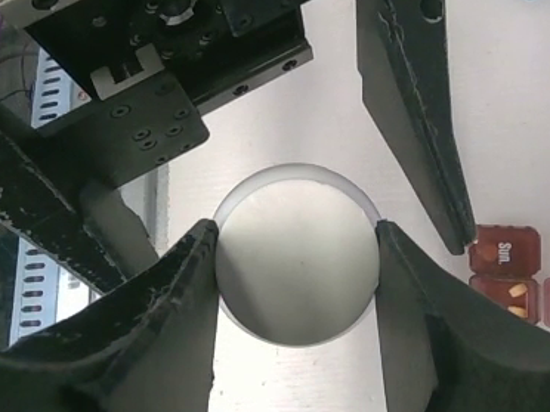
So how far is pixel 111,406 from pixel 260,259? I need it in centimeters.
About 7.2 centimeters
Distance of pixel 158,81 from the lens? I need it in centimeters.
About 17.3 centimeters
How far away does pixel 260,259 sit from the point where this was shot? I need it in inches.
About 5.3 inches
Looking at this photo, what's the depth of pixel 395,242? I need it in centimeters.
About 12.5 centimeters
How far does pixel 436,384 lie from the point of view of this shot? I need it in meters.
About 0.084 meters
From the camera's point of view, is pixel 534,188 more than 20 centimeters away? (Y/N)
Y
